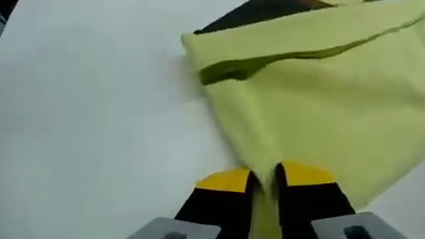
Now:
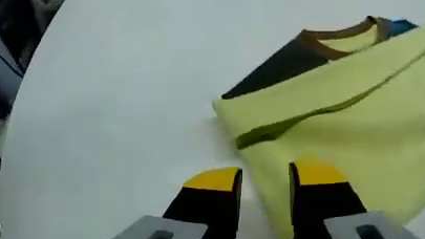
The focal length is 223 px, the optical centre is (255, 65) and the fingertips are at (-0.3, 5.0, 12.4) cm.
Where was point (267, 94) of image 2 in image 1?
[240, 32]
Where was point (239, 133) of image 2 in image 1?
[204, 66]
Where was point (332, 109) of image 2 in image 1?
[307, 55]
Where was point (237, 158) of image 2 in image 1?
[202, 97]
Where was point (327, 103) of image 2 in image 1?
[303, 48]
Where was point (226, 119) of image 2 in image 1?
[193, 52]
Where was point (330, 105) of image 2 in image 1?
[305, 50]
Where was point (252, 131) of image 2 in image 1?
[218, 64]
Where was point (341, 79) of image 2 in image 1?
[322, 28]
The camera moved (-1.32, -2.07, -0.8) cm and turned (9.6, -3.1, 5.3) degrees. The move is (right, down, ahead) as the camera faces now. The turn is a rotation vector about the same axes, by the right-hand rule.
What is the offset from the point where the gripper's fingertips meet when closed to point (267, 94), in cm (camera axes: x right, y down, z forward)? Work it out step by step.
Same point in image 1: (240, 32)
Lens distortion: small
Corrected for the turn = (240, 32) rotated by (-9.6, 3.1, -5.3) degrees = (251, 71)
Disparity in y = 71 − 94 = -23 px
Pixels from centre = 71 − 65 = 6 px
Depth = (focal length × move down − pixels from centre × move ahead) / disparity = (223 × (-2.07) − 6 × (-0.8)) / (-23) = (-461.61 − (-4.8)) / (-23) = -456.81 / (-23) = 19.9 cm
Right of the camera = (x − centre x) × depth / focal length = (267 − 255) × 19.9 / 223 = 1.1 cm
Down from the camera = (y − centre y) × depth / focal length = (94 − 65) × 19.9 / 223 = 2.6 cm
Offset = (right, down, depth) − fingertips = (1.1, 2.6, 19.9) − (-0.3, 5.0, 12.4) = (1.4, -2.4, 7.5) cm
Between the fingers? no
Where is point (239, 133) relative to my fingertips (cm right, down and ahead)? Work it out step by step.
Same point in image 1: (204, 66)
Lens distortion: too large to triangulate
Estimated depth ≈ 16.8 cm
Right of the camera ≈ -1.2 cm
Down from the camera ≈ 5.3 cm
Offset = (right, down, depth) − fingertips = (-1.2, 5.3, 16.8) − (-0.3, 5.0, 12.4) = (-0.9, 0.3, 4.4) cm
Between the fingers? no
